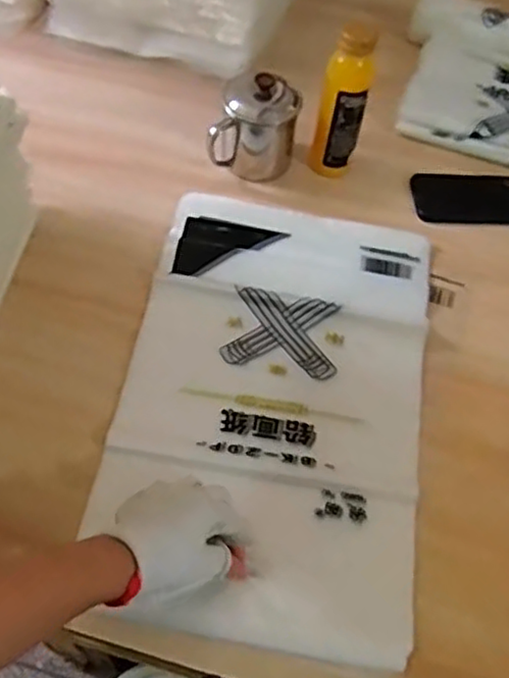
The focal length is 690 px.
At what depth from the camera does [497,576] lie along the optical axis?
1.899 feet

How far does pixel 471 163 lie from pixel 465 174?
0.75 inches

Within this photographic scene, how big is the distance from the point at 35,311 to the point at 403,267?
1.289 ft

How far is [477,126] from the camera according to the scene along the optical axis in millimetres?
860

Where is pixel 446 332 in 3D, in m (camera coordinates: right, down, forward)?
(0.201, -0.006, 0.721)

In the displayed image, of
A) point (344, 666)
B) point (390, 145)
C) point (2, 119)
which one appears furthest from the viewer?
point (390, 145)

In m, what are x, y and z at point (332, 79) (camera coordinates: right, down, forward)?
(0.083, -0.279, 0.750)

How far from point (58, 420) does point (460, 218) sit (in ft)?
1.66

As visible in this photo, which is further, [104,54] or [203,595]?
[104,54]

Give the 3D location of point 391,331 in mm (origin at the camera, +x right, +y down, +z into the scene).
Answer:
(140, -7, 704)

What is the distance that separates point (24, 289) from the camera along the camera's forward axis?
0.70 m

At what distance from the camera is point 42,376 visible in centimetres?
64.8

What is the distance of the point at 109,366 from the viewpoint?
65.8 cm

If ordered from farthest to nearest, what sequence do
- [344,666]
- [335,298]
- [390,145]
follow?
[390,145] → [335,298] → [344,666]

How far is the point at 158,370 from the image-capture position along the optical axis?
0.66 metres

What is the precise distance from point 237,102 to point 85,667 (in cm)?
97.5

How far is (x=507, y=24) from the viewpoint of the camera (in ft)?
3.07

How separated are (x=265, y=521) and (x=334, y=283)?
0.27 m

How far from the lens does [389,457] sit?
625mm

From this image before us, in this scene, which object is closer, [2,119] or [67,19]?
[2,119]

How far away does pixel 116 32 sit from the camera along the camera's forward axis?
0.90 meters

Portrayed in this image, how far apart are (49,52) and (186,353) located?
1.716 feet

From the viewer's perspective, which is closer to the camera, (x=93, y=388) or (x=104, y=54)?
(x=93, y=388)
